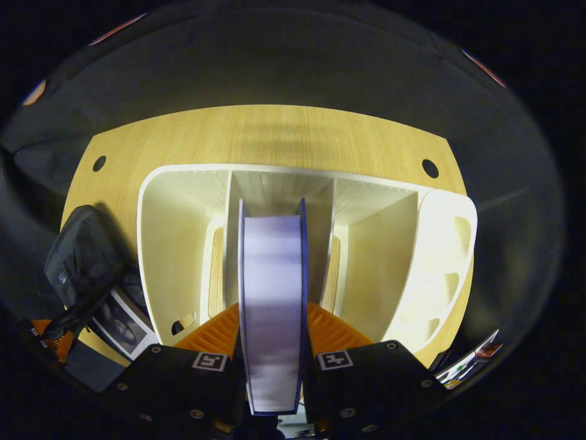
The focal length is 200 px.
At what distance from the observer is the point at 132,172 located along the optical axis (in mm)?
312

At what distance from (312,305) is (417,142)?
19.52 inches

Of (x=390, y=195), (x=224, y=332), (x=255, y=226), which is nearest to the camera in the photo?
(x=224, y=332)

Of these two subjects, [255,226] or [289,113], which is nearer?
[255,226]

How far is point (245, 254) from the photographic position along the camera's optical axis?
0.384 ft

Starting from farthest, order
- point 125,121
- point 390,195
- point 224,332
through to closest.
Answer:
1. point 125,121
2. point 390,195
3. point 224,332

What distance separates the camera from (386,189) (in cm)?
15.5

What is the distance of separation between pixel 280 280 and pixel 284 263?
12 mm

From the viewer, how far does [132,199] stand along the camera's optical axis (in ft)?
0.987

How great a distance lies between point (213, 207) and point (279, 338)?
0.663 feet

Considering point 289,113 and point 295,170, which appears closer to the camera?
point 295,170

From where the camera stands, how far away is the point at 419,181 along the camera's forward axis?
36.3cm

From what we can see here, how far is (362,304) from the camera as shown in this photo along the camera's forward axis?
0.753ft

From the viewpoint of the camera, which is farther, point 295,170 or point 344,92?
point 344,92

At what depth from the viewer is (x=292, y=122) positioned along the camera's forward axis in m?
0.360

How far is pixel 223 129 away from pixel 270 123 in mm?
99

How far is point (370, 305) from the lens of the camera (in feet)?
0.677

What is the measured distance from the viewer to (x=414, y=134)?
389mm

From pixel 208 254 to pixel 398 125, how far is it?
53.9 cm

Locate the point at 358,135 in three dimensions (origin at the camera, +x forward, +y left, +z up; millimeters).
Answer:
(368, -145, 205)

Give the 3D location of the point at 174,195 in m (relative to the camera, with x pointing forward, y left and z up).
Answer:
(0.174, 0.122, 0.030)

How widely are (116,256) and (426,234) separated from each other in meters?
0.452

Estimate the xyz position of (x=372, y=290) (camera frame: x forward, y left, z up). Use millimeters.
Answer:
(214, -102, -97)
